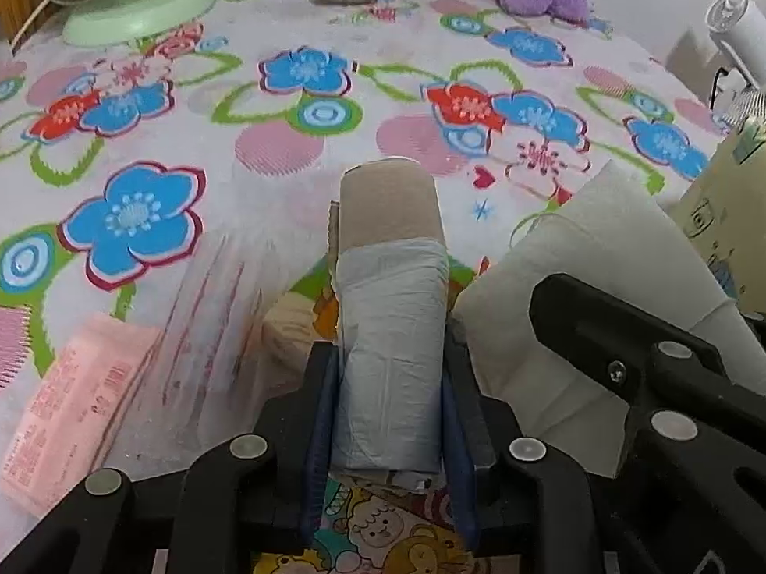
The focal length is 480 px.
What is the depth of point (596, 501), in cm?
6.0
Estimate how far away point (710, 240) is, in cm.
18.5
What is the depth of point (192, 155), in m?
0.266
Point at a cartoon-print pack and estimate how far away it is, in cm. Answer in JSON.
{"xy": [368, 569], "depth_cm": 10.9}
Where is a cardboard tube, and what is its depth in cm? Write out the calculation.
Position in the image: (389, 225)
Edges: (336, 208), (438, 200)
Apparent size = sqrt((438 - 336)**2 + (208 - 200)**2) = 102 px
Actual size ~ 2.9 cm
Distance from the camera = focal length * actual size / apparent size = 480 * 2.9 / 102 = 13.6 cm
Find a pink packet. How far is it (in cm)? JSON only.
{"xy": [80, 413], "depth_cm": 14.4}
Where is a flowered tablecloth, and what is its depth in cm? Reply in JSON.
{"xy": [298, 124], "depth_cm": 29.3}
